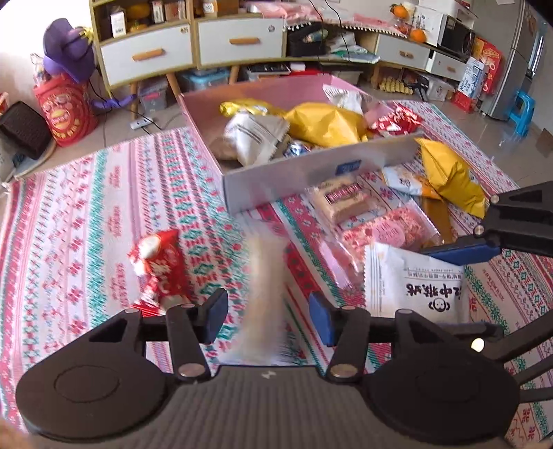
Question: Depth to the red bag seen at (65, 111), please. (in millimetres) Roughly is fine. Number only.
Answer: 754

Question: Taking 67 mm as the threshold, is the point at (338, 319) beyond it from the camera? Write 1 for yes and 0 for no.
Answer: 1

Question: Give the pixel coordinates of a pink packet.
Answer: (383, 231)

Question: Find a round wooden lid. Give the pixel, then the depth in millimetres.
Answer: Not in view

